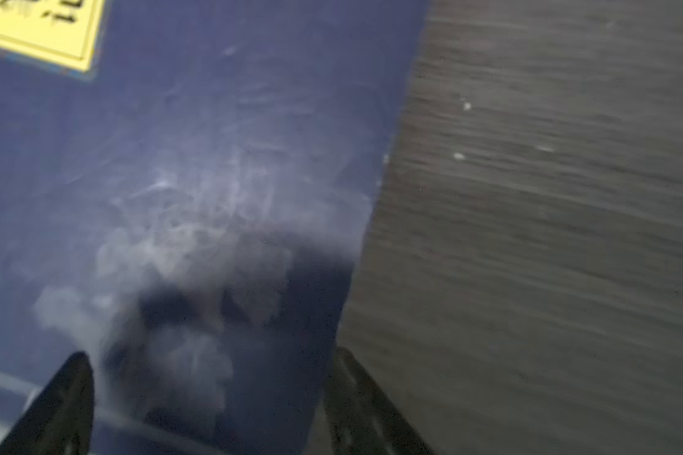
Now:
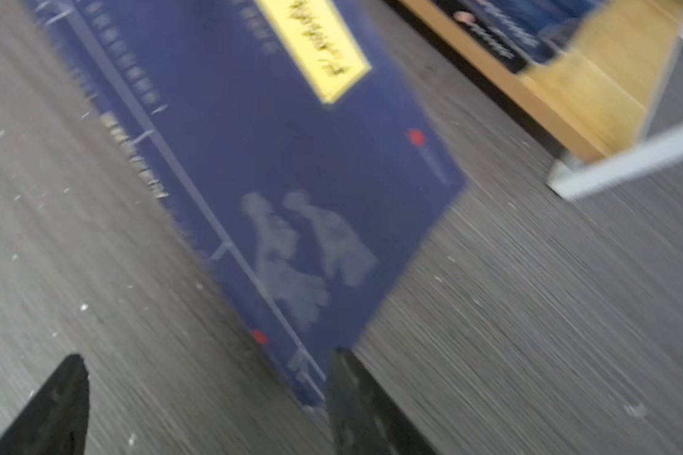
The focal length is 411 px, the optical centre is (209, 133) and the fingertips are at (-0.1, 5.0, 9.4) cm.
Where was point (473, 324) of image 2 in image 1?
[556, 192]
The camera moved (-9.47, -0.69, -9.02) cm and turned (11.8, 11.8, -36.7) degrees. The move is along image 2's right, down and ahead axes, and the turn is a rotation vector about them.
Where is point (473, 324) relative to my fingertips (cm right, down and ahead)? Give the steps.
Match in image 1: (556, 192)
Lens distortion: small
Without the rotation = (556, 192) rotated by (-11.8, -11.8, 36.7) degrees = (339, 434)
Parallax in x = 339 - 473 = -134 px
Pixels from centre = 339 - 209 = 130 px
Depth = (focal length * move right - pixels from centre * move ahead) / parallax = (411 * (-9.47) - 130 * (-9.02)) / (-134) = (-3892.17 - (-1172.6)) / (-134) = -2719.57 / (-134) = 20.3 cm
Right of the camera ~ 13.1 cm
Down from the camera ~ 8.9 cm
Offset = (right, down, depth) - fingertips = (13.1, 8.9, 20.3) - (-0.1, 5.0, 9.4) = (13.2, 3.9, 10.9) cm
Would the fingertips close on that exact spot? no
